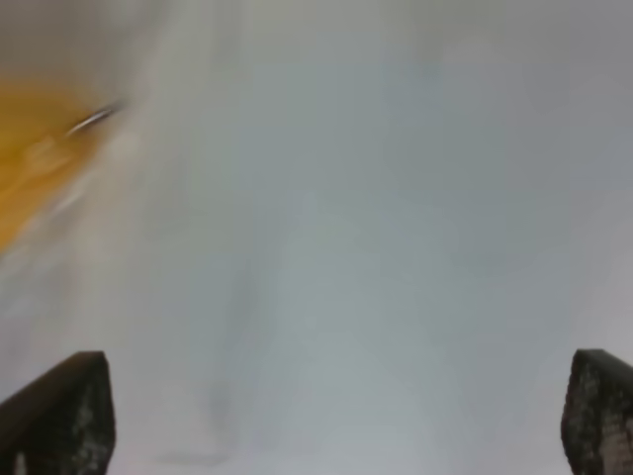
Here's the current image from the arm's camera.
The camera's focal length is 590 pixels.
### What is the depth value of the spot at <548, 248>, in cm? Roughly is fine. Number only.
23

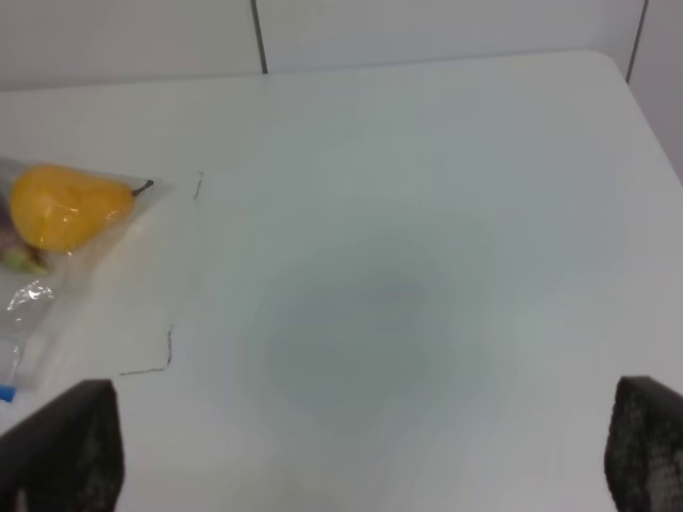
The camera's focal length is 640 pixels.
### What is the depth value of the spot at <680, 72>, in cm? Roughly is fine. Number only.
71

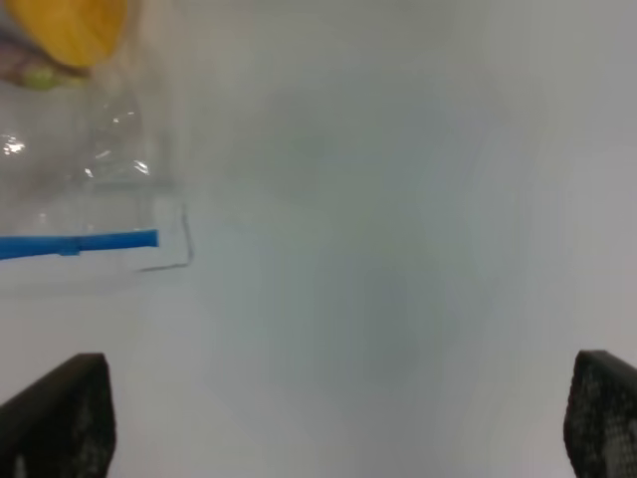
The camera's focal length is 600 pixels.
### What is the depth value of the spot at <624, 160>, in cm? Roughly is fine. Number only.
37

